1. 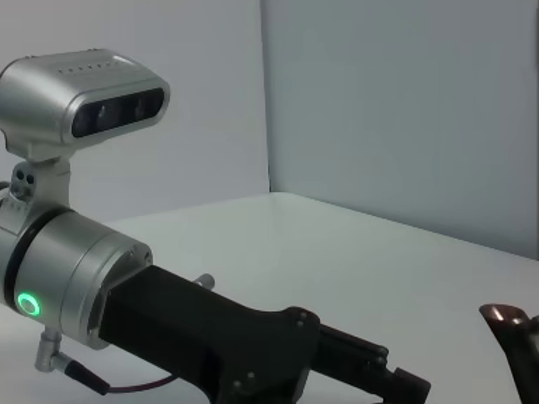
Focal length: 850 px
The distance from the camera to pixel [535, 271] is 67.6 cm.
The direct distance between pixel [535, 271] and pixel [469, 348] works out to 17.0 cm.
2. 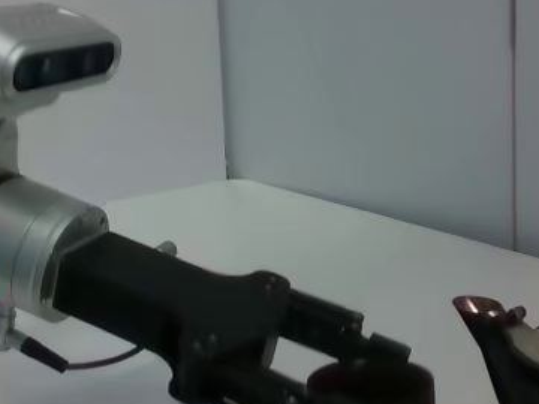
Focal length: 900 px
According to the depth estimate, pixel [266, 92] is 93.5 cm from the camera.
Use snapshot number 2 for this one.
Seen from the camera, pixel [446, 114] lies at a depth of 75.1 cm.
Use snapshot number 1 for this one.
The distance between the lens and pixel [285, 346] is 37.5 cm.
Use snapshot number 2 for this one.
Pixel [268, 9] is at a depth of 90.5 cm.
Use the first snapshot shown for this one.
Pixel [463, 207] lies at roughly 77.3 cm from the camera.
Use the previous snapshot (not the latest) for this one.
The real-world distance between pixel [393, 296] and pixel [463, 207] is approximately 17.7 cm.
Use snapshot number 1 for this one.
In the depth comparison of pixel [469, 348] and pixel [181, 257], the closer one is pixel [469, 348].
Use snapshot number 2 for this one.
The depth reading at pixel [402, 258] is 70.9 cm.
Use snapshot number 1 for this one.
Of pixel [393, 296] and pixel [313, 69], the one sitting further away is pixel [313, 69].
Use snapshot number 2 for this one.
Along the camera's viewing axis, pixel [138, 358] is 53.0 cm out.
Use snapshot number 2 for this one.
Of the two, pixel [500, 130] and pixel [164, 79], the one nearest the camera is pixel [500, 130].
